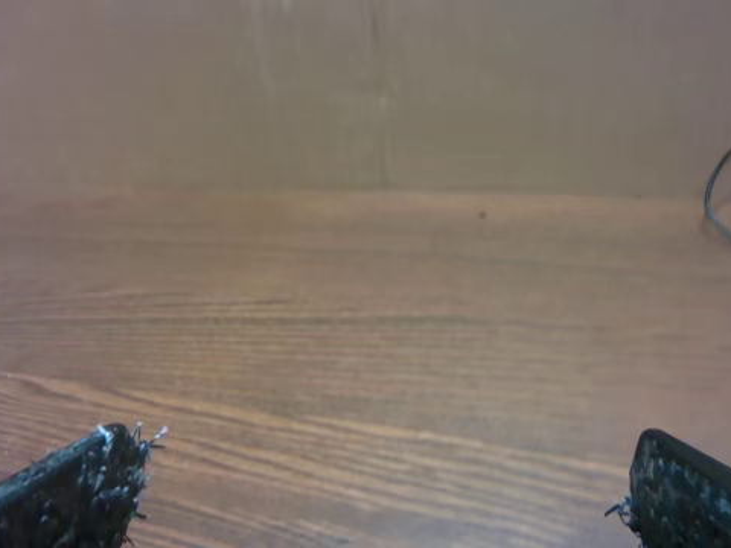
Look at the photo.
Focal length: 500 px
Is point (293, 379) in front of point (221, 244), as seen from the camera? True or false? True
Is point (52, 157) in front of point (322, 276), as seen from the camera? True or false? False
Is point (498, 373) in front of point (576, 478), as seen from the camera? True or false? False
What's the z-distance of point (504, 245) from the camera? Approx. 478 millimetres
Tell me the distance between point (504, 245) and point (576, 478). Approx. 261 millimetres
